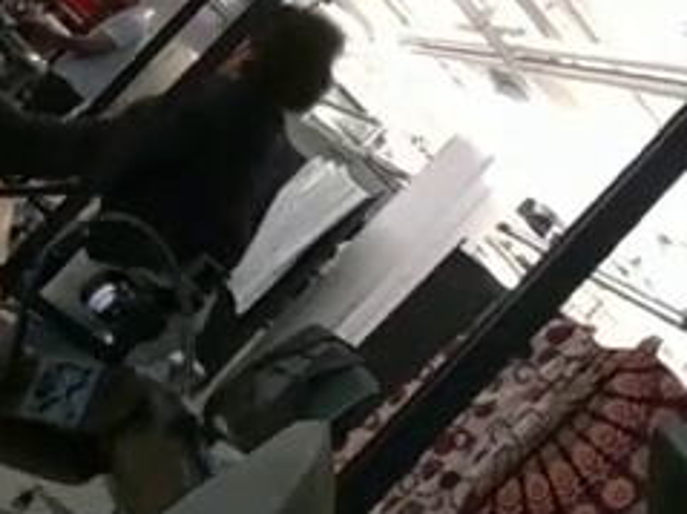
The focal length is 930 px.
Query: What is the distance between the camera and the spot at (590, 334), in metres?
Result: approximately 3.32 m
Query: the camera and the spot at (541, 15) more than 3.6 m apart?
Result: yes
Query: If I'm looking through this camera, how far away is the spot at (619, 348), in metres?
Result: approximately 2.98 m
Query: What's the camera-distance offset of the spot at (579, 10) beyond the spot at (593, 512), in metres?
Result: approximately 1.95 m
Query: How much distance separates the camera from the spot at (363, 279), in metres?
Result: approximately 5.31 m
